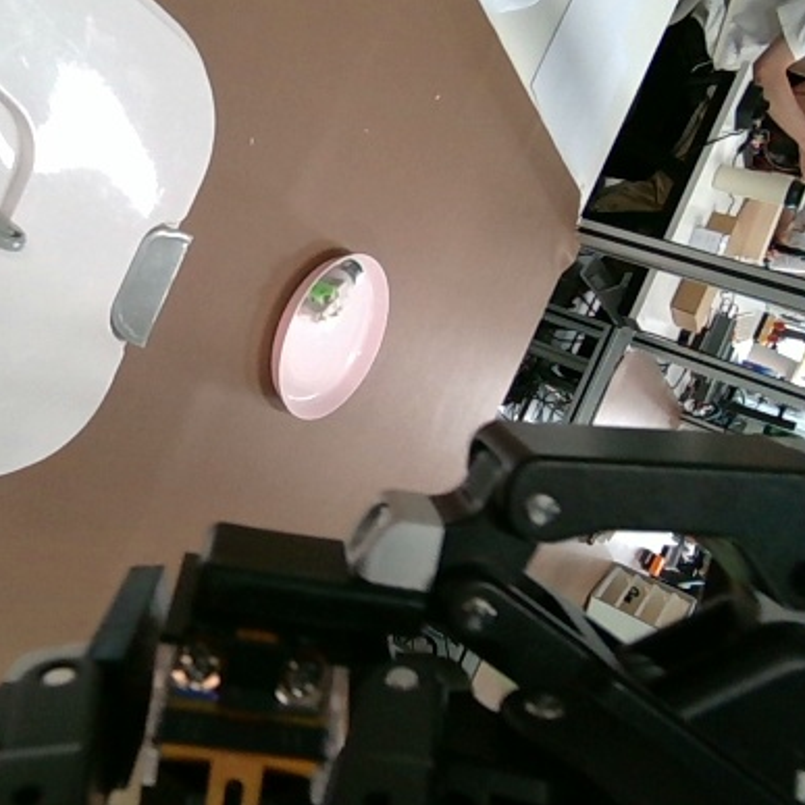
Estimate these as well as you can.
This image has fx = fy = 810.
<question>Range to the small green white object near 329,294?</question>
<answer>787 mm</answer>
